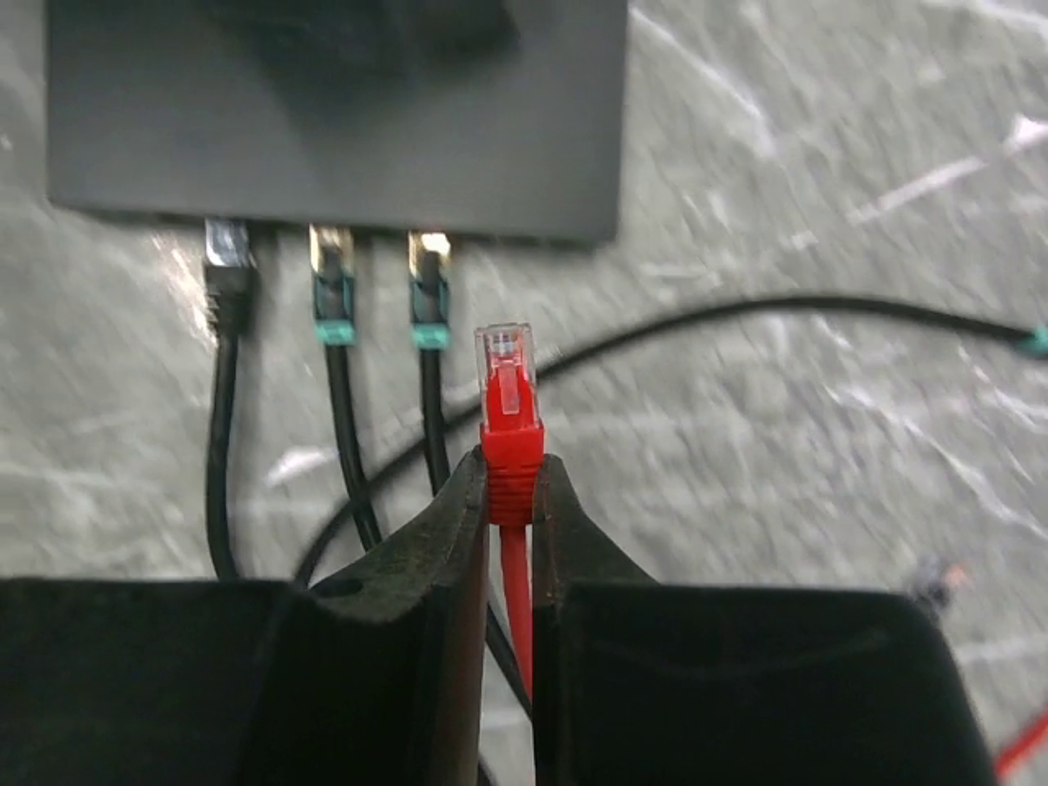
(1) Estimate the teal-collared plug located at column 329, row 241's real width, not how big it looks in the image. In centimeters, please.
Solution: About 1.2 cm across.
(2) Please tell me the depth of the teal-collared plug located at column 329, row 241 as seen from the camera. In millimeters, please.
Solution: Its depth is about 192 mm.
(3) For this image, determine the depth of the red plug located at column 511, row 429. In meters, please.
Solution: It's 0.134 m away.
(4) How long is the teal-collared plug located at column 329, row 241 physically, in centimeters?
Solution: I'd put the teal-collared plug located at column 329, row 241 at 3.5 cm.
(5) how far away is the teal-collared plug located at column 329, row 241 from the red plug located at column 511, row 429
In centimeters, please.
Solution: About 9.7 cm.
